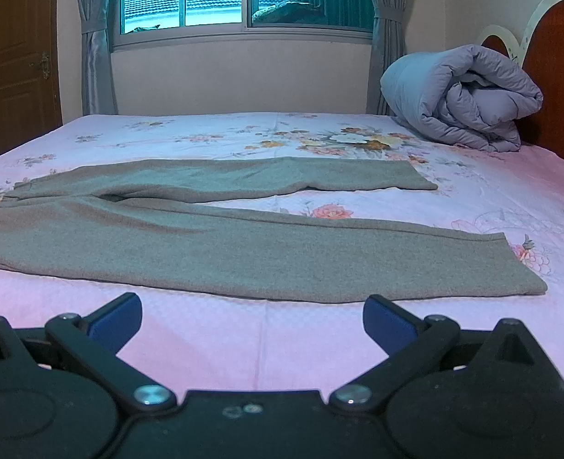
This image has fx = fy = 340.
Say whether the point at (239, 363) sits closer to the lens than the point at (180, 261) does.
Yep.
Tell me how far into the scene the point at (254, 65) sits, measured from the camera. Roughly is fine. Say it as you would aloud.
One hundred seventy-eight centimetres.
How long would a straight line from the point at (412, 48) to the point at (254, 65) be? Roughly is fine. Say it as you would aloud.
Ninety-five centimetres.
Range to the point at (77, 226)? Roughly is fine. Say it as you would aloud.
Forty-three centimetres.
